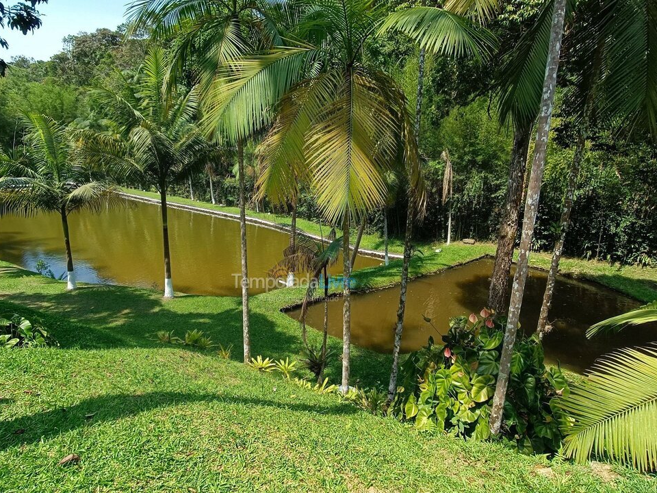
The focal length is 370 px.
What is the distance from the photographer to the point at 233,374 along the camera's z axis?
211 inches

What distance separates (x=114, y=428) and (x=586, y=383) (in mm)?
3944

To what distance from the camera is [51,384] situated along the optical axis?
3398mm

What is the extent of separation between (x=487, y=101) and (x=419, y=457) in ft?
45.2

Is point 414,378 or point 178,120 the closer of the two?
point 414,378

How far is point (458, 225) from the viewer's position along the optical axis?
60.6ft

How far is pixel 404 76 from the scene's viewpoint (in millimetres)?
14511

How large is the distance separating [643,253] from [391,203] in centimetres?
1268

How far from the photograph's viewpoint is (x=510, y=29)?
765 cm

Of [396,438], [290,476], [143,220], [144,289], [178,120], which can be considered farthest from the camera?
[143,220]

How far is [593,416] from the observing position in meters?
3.13

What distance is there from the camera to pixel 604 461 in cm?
358

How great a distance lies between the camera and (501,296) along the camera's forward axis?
7067 millimetres

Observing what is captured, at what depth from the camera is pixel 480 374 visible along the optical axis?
161 inches

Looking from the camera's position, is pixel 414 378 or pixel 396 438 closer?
pixel 396 438

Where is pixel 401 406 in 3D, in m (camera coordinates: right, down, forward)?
(0.95, 2.13, 5.09)

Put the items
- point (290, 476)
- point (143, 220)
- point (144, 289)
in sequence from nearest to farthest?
point (290, 476) < point (144, 289) < point (143, 220)

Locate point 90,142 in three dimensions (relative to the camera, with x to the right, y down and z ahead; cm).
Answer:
(-567, -247, 842)

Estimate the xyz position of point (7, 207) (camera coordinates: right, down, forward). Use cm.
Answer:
(-835, -101, 900)

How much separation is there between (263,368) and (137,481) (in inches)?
157

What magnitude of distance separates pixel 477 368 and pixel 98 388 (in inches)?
155

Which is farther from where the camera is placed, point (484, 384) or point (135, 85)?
point (135, 85)

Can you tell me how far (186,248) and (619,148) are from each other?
15.8 meters
